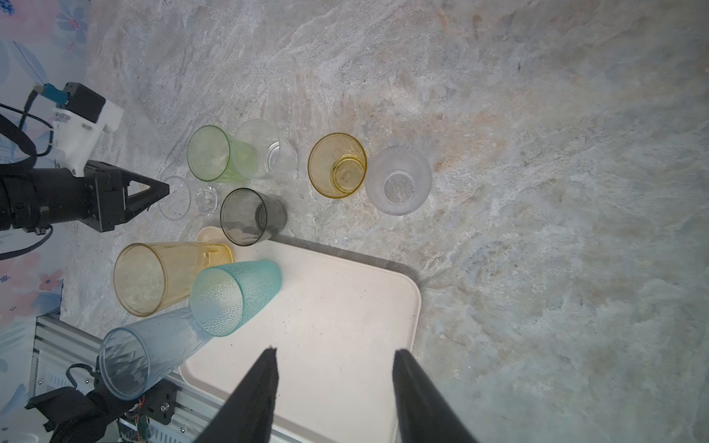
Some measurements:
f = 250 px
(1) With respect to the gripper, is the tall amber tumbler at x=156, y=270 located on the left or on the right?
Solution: Left.
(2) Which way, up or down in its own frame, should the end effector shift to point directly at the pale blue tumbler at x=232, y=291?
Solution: Down.
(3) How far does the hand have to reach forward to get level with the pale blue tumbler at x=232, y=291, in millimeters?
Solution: 168 mm.
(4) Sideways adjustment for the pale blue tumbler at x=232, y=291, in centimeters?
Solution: 12.9 cm left.
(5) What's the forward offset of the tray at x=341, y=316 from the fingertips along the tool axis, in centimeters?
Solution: 22.0 cm.
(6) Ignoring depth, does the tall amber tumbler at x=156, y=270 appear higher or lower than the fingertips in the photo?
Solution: Higher.
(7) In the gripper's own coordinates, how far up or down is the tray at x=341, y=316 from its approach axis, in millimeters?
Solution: 205 mm down.
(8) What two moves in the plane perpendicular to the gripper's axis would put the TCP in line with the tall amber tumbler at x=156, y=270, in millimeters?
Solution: 222 mm left / 94 mm down.
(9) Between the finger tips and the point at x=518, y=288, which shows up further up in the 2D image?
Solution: The point at x=518, y=288.
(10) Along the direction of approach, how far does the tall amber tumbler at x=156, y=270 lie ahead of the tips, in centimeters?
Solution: 17.9 cm.
